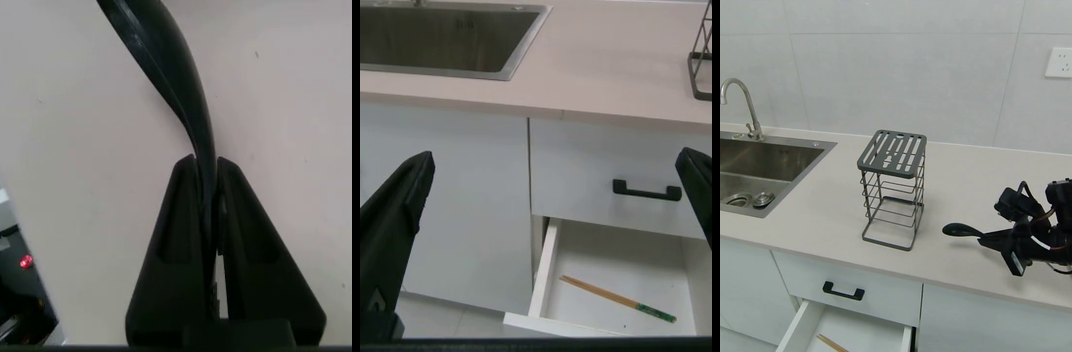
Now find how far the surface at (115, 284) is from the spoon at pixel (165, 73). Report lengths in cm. They're about 10.5 centimetres apart.
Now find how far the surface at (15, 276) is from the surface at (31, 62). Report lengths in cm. They're about 61.4 centimetres apart.
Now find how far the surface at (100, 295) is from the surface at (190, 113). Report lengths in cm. They're about 10.0 centimetres apart.
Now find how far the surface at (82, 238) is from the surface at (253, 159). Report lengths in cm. They're about 9.9 centimetres apart.
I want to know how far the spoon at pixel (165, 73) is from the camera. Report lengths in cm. The camera is 9.4 centimetres from the spoon at pixel (165, 73).
